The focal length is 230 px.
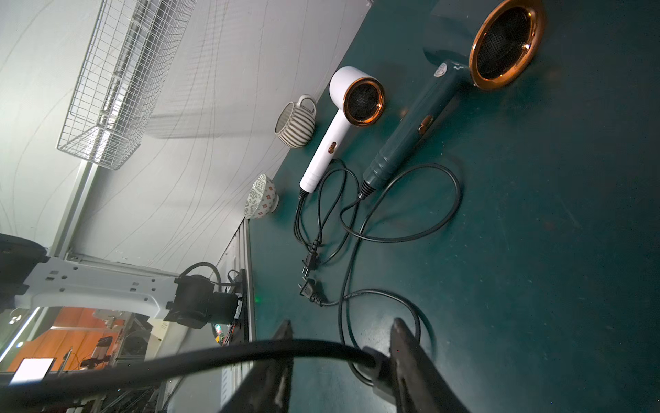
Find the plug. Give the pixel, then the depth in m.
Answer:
(378,365), 0.093 m

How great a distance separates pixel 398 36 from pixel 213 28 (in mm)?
430

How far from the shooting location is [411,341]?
79 mm

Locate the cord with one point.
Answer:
(213, 357)

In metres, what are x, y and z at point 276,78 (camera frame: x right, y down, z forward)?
(-0.169, -0.318, 0.645)

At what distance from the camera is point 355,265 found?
1.088 ft

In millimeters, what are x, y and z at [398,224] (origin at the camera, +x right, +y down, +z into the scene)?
(79, 28, 300)

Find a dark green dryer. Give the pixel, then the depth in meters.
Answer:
(428,118), 0.290 meters

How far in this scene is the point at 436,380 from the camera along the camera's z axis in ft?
0.213

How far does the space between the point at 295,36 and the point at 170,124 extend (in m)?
0.395

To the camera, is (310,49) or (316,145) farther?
(310,49)

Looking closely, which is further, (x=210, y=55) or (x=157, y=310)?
(x=210, y=55)

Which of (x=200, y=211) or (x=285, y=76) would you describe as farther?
(x=200, y=211)

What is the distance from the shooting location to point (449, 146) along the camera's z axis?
0.285 m

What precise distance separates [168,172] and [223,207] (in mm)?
176

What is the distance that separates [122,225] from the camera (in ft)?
2.253

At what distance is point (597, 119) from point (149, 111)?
0.782m

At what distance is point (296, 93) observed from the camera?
67.9 centimetres

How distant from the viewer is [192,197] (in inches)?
28.34

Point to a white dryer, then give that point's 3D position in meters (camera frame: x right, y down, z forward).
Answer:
(342,118), at (0.010, -0.145, 0.436)

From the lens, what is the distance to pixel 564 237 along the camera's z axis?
179mm
